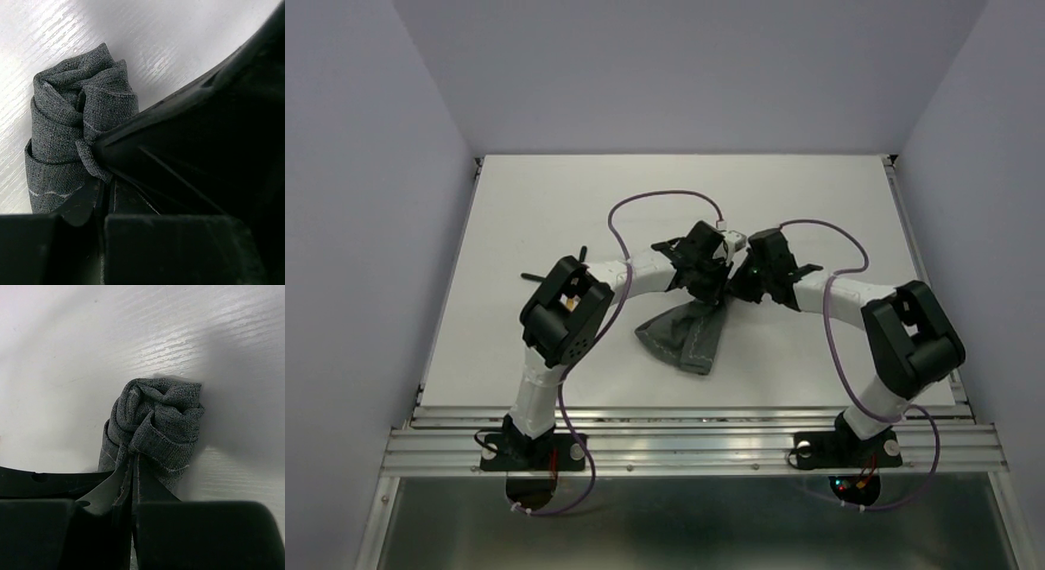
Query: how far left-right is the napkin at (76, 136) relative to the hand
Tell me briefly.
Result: My estimate is 1.8 cm left.
